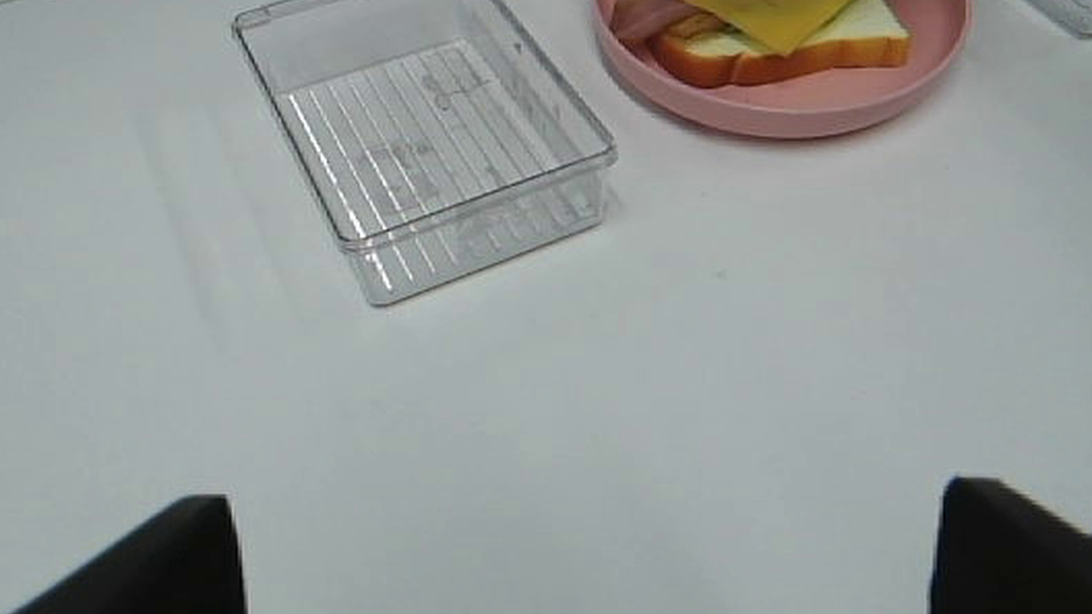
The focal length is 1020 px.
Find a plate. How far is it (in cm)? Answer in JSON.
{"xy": [830, 102], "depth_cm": 54.9}
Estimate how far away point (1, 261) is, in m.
0.490
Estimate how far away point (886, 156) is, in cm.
52.8
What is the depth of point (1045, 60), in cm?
57.7
